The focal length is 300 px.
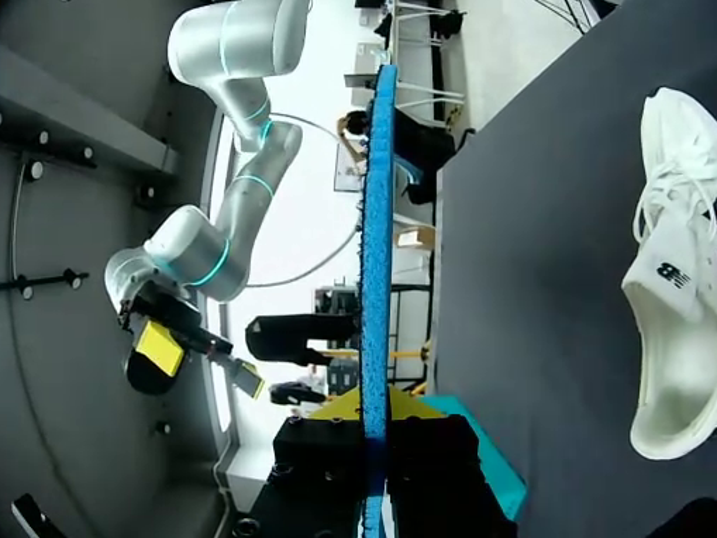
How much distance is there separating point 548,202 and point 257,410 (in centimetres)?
393.5

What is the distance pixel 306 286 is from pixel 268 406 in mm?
1652

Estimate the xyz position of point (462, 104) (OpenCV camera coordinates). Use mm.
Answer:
(1043, -1696, 2586)

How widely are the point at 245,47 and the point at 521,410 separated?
0.669 meters

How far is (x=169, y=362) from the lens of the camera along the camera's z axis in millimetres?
165

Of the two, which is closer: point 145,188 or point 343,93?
point 145,188

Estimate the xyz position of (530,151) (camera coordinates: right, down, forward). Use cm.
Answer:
(28.8, -20.3, 41.6)

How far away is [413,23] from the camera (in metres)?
3.122

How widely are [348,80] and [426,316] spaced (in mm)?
2800

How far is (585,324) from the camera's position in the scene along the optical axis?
0.288m

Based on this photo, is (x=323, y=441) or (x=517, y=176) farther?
(x=517, y=176)

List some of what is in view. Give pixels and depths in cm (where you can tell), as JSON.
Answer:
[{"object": "shoe", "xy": [689, 283]}, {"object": "insole", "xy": [376, 254], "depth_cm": 6.3}]

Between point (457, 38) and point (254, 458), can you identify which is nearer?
point (457, 38)

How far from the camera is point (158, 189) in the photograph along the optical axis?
2754 mm

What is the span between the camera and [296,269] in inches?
129.59

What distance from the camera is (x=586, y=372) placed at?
0.271 meters

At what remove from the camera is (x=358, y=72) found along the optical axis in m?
3.121

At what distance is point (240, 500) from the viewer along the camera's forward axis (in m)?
2.797
